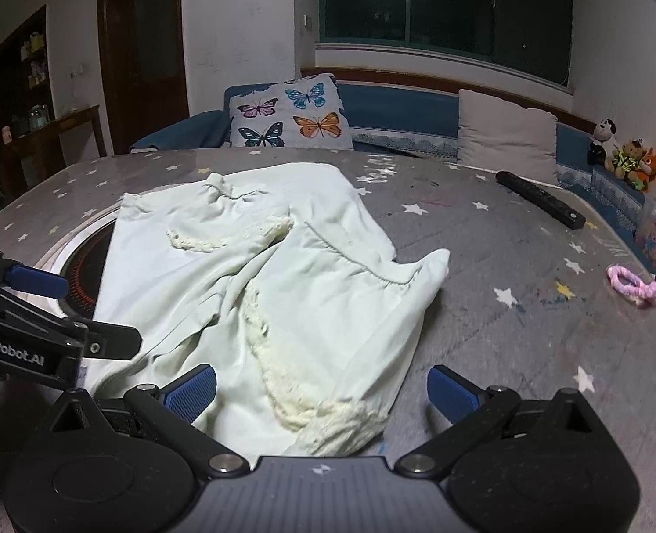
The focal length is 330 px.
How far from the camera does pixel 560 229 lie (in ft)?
1.147

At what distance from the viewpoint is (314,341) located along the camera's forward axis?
18.7cm

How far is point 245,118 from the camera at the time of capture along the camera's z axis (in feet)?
5.029

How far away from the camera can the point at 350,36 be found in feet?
6.925

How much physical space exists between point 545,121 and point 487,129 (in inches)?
14.66

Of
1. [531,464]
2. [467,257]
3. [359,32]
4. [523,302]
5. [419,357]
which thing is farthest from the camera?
[359,32]

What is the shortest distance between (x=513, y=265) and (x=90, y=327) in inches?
12.97

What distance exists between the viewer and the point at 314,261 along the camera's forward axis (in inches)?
9.11

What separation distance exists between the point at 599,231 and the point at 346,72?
2045 millimetres

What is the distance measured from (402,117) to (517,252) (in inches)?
63.27

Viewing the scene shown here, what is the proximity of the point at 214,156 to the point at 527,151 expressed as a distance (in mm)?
1589

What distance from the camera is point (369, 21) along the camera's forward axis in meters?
2.013

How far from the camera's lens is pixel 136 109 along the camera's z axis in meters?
2.064

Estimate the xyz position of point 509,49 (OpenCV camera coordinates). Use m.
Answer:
(1.424, -1.736, 1.863)

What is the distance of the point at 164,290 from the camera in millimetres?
211

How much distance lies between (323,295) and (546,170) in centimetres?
176.3

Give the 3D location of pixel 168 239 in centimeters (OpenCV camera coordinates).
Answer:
(-16.0, -2.9, 30.1)

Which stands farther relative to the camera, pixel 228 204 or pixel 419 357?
pixel 228 204

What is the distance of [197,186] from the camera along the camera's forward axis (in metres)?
0.381

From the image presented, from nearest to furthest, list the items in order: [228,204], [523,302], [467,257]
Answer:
[523,302] < [467,257] < [228,204]

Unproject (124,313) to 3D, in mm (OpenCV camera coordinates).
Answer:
(-148, 32, 205)

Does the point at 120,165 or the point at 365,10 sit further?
the point at 365,10

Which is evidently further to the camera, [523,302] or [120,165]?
[120,165]
